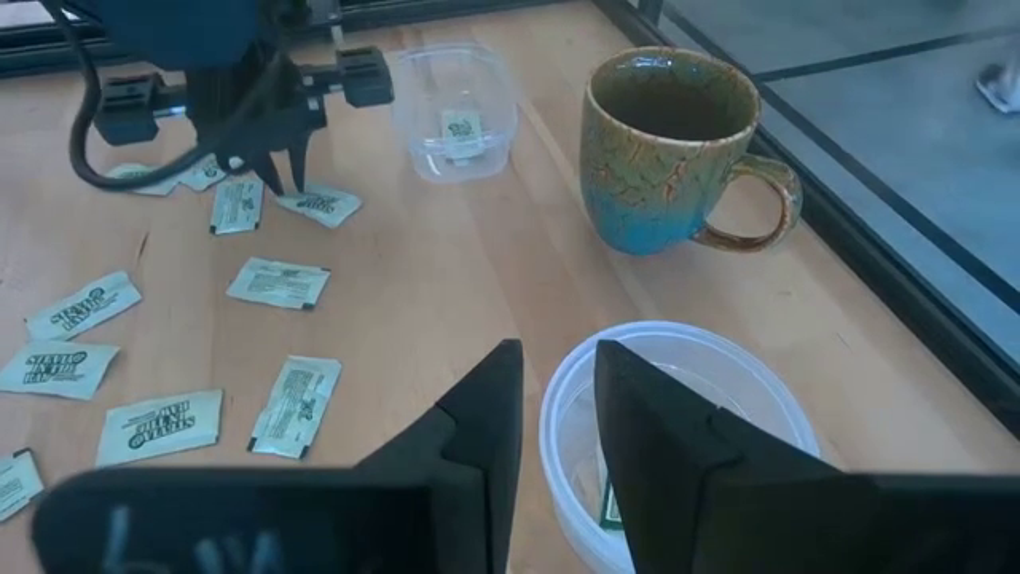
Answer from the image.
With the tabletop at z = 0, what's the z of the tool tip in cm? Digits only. 18.0
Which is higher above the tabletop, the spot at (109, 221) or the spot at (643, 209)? spot at (643, 209)
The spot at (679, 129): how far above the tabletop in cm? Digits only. 7.3
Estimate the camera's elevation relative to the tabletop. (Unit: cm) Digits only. 27.7
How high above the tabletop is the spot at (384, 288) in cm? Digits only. 0.0
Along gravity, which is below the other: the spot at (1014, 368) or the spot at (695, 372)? spot at (1014, 368)
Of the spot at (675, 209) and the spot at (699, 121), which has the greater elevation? spot at (699, 121)
